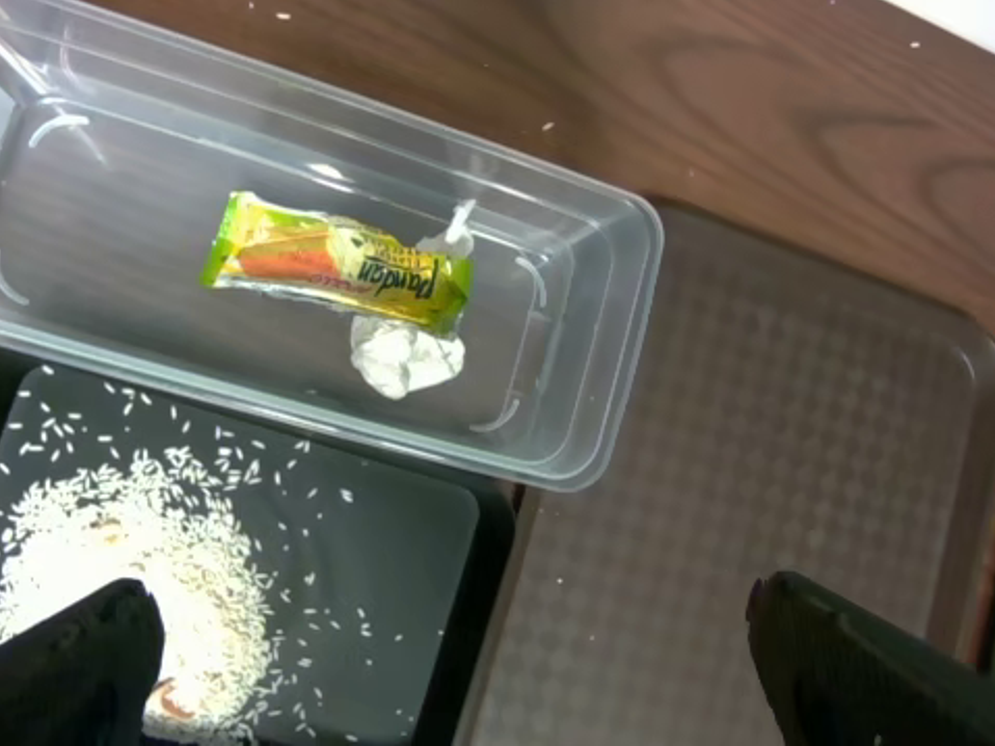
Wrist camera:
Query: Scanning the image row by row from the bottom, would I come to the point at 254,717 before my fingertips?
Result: Yes.
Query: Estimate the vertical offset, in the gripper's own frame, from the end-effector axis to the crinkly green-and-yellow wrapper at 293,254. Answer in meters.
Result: Down: 0.023 meters.
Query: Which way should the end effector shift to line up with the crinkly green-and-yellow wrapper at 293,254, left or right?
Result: Left.
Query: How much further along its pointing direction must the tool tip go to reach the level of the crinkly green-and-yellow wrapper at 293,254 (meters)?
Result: Approx. 0.257 meters.
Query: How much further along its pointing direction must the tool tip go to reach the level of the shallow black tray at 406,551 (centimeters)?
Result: Approx. 22.0 centimeters.
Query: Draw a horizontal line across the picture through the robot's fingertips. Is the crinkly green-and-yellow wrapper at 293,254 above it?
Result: Yes.
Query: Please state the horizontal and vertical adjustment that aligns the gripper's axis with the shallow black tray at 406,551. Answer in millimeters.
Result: Left: 23 millimeters, down: 180 millimeters.
